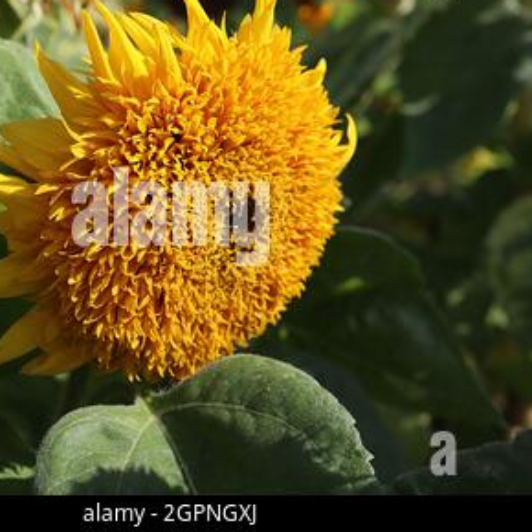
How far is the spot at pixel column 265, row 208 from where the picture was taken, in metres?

0.712 m

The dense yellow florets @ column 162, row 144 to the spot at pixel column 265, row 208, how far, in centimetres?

4.3 cm

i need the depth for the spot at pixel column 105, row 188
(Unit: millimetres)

693 mm

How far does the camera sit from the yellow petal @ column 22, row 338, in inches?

29.2 in

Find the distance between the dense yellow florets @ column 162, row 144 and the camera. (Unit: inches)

27.4 in

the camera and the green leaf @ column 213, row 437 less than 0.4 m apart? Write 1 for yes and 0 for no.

0

